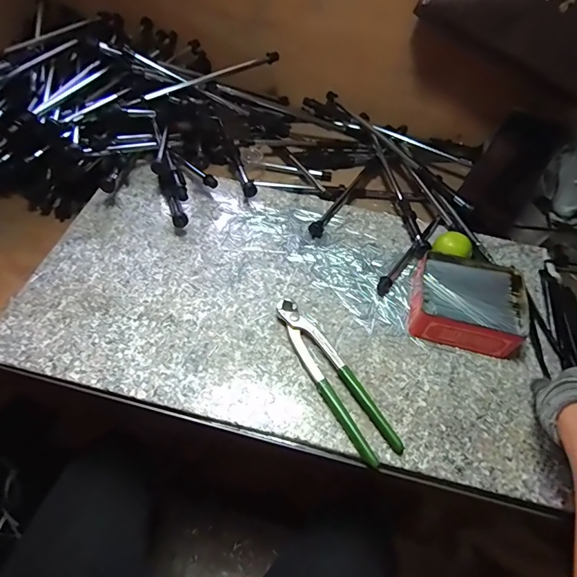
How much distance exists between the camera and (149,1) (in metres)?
0.707

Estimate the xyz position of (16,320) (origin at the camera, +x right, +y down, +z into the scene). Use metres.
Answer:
(-0.313, 0.037, 0.471)

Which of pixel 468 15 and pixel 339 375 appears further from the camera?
pixel 468 15

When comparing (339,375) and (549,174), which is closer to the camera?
(339,375)

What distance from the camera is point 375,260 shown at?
0.557m

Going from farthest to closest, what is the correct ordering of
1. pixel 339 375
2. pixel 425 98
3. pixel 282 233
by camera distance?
1. pixel 425 98
2. pixel 282 233
3. pixel 339 375

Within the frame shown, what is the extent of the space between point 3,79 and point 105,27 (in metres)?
0.216

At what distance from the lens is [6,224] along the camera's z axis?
1.948 ft

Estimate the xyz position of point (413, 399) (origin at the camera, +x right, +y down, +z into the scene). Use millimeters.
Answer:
(136, 120, 444)

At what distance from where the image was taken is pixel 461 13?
1.665 ft

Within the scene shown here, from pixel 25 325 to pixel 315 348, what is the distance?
33.2 centimetres

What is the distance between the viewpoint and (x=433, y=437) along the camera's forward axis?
1.381 ft

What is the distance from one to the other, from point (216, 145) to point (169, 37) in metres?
0.208

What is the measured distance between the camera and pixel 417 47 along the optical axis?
0.661m

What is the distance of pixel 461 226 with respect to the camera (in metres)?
0.603

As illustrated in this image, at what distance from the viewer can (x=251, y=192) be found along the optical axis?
1.928 ft

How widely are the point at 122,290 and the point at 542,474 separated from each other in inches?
19.73

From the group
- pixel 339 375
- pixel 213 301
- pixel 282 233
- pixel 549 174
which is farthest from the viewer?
pixel 549 174

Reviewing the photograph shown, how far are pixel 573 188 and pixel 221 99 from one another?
57.9 cm

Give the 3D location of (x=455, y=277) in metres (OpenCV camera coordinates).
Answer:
(0.208, -0.013, 0.510)

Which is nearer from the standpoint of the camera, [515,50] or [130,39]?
[515,50]

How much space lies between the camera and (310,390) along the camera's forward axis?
442mm

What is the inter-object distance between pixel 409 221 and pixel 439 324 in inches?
7.12
